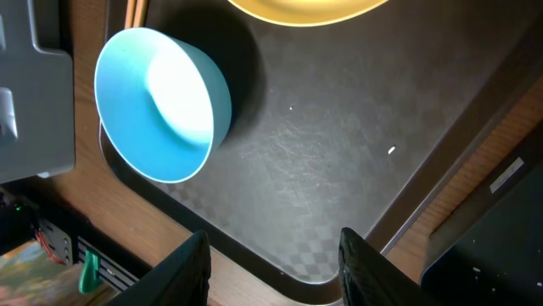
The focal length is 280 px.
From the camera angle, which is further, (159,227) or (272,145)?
(159,227)

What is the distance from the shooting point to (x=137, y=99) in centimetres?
25.5

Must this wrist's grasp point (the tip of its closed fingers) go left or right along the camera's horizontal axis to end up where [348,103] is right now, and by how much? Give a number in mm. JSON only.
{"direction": "right", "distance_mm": 57}

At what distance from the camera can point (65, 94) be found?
1.017 ft

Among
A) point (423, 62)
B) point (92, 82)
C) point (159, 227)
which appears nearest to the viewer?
point (423, 62)

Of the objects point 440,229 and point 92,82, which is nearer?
point 440,229

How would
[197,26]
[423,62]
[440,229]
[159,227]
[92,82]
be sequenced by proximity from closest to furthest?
1. [423,62]
2. [440,229]
3. [197,26]
4. [92,82]
5. [159,227]

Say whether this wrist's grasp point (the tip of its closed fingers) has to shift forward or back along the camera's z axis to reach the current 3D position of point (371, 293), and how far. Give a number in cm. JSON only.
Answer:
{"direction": "back", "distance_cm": 2.9}

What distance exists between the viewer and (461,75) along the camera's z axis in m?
0.16

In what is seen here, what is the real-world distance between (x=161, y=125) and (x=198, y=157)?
0.188 feet

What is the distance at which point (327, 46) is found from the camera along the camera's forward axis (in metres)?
0.19

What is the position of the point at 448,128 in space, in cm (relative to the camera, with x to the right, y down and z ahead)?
(11.5, -1.5, 17.5)

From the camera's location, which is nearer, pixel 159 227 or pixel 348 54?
pixel 348 54

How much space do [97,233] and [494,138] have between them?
1.561 ft

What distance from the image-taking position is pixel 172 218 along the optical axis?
306 millimetres

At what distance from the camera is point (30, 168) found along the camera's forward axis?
12.37 inches

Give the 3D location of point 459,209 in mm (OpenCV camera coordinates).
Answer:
(128, 39, 184)

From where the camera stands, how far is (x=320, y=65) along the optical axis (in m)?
0.19

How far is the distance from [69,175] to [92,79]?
16.4 centimetres

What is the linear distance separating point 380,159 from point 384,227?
5.4 centimetres

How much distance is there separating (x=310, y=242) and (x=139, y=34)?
218 mm

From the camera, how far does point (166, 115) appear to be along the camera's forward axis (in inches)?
10.49

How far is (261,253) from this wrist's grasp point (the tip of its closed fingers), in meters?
0.20

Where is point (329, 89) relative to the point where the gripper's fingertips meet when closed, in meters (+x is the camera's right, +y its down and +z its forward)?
(0.044, -0.079, 0.103)

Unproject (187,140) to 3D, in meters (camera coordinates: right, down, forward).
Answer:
(-0.078, -0.011, 0.267)

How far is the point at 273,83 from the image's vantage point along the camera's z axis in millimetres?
213

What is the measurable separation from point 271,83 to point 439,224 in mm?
162
